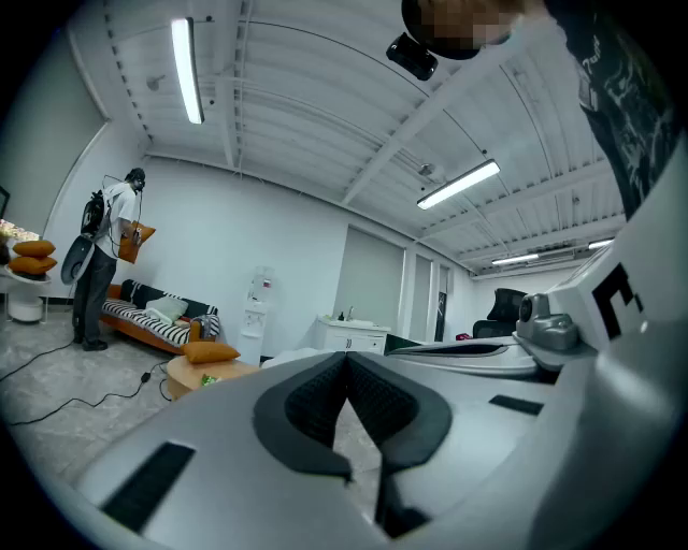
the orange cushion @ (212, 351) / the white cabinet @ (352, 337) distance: 160.1 centimetres.
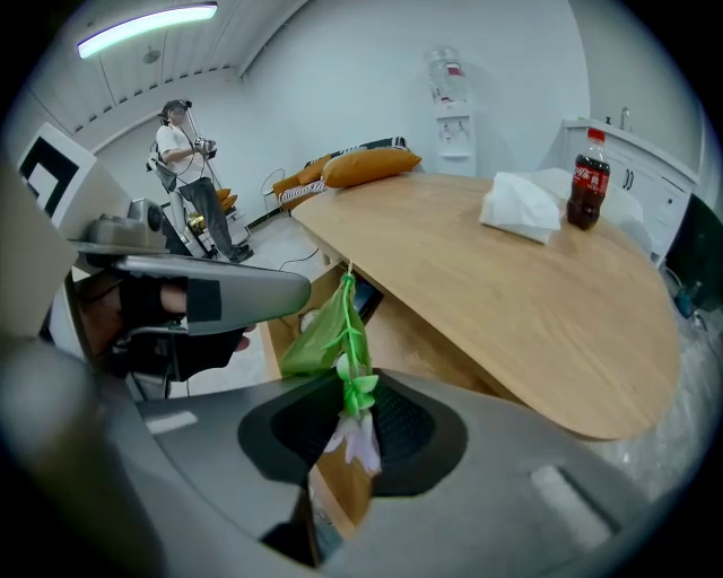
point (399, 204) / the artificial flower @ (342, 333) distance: 31.6 centimetres.
